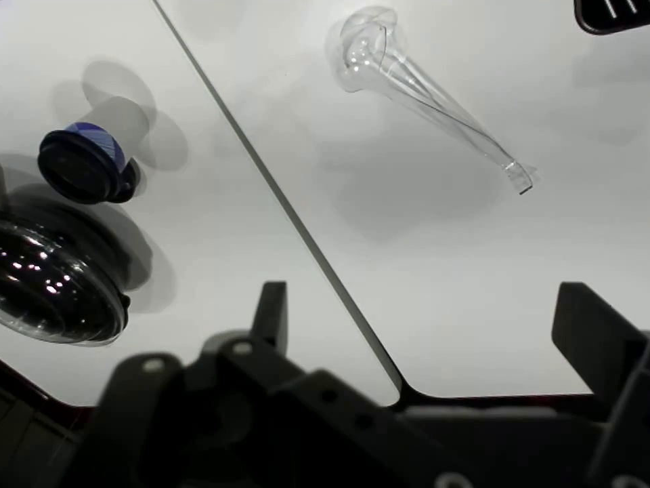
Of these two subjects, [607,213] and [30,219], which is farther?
[30,219]

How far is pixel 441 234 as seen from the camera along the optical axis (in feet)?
1.812

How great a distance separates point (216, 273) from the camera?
69.8 cm

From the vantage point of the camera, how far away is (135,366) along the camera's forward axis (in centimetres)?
10.6

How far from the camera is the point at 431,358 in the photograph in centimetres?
72.9

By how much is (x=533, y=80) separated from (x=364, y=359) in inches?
19.32

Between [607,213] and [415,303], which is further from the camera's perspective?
[415,303]

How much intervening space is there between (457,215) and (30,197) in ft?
1.817

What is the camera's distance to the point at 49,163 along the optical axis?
18.10 inches

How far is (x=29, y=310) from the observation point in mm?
654

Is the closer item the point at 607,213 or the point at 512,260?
the point at 607,213

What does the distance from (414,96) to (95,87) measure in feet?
1.074

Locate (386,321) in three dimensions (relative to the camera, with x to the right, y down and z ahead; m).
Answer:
(0.086, 0.108, 0.690)

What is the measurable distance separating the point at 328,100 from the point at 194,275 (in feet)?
1.176

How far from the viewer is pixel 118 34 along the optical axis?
18.41 inches

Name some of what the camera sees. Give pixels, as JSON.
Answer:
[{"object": "clear spoon", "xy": [437, 108]}]

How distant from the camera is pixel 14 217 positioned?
0.571 meters

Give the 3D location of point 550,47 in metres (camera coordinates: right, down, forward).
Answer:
(0.177, -0.155, 0.391)
